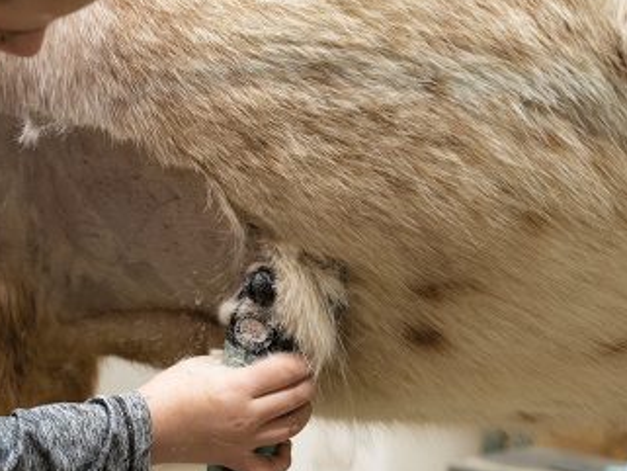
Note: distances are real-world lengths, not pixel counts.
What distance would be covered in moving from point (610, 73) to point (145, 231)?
14.7 inches

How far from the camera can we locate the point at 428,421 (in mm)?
1142

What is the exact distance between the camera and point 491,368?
104 cm

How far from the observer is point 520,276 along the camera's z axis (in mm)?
978

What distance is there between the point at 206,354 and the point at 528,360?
25 cm

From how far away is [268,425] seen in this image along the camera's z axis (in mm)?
934

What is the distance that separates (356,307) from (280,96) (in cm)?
17

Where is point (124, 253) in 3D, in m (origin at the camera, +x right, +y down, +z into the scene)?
(-0.15, 0.01, 1.05)

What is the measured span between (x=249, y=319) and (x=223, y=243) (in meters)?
0.07

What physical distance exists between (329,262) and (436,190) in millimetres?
101

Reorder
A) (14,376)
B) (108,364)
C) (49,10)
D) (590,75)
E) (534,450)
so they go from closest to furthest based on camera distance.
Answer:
(49,10)
(590,75)
(14,376)
(108,364)
(534,450)

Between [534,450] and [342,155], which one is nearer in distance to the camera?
[342,155]

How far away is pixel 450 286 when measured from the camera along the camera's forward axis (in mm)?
988

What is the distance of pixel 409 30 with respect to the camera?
945mm

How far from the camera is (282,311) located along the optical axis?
98cm

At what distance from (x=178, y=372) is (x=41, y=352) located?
0.81 feet

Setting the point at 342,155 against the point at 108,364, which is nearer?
the point at 342,155

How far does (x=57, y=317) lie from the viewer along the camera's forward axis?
1.09 meters

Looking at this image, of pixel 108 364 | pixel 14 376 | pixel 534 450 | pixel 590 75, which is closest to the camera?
pixel 590 75

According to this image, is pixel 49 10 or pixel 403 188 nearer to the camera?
pixel 49 10

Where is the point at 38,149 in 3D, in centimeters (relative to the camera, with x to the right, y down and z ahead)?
(-22, -7, 104)

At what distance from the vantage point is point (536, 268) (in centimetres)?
97

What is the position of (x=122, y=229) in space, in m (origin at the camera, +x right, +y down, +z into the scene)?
(-0.15, 0.00, 1.04)
